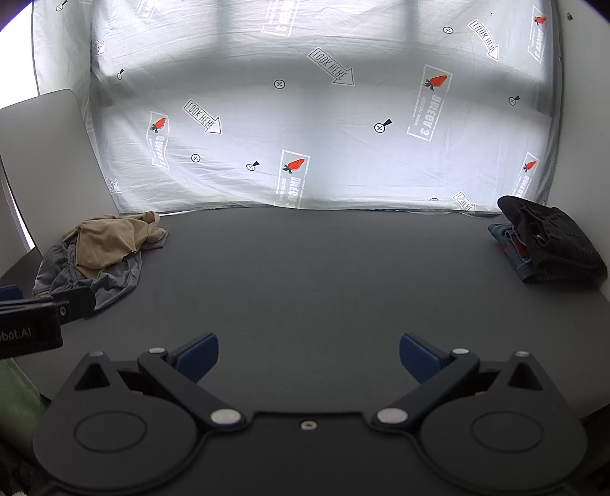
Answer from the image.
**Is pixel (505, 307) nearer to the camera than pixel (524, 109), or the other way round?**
Pixel (505, 307).

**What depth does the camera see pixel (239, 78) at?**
Approximately 657mm.

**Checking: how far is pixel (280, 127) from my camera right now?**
Approximately 731mm.

